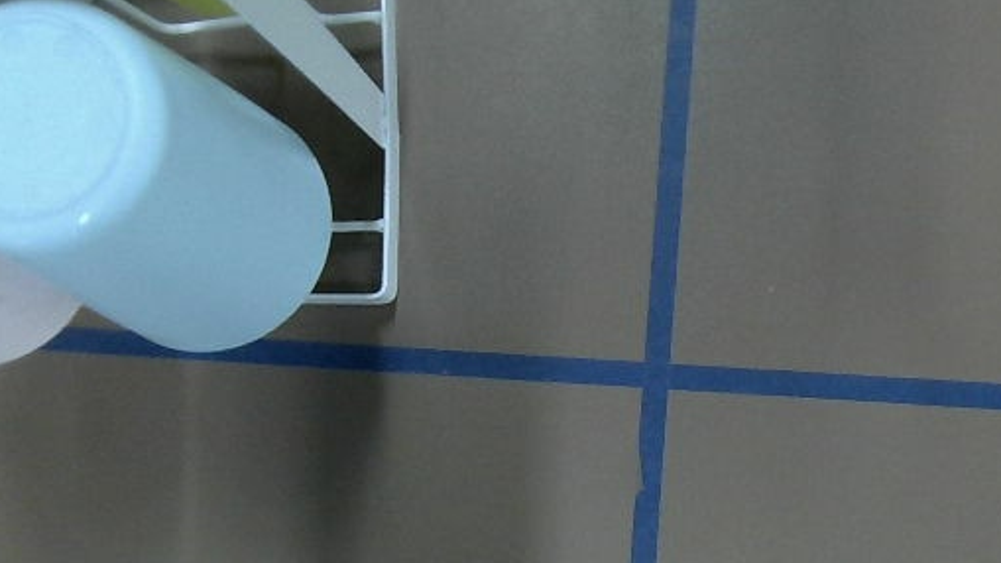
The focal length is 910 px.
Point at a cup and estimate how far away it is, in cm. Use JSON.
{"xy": [150, 193], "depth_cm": 19.8}
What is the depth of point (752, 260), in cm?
34.5
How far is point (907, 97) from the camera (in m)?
0.343
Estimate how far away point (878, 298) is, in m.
0.344
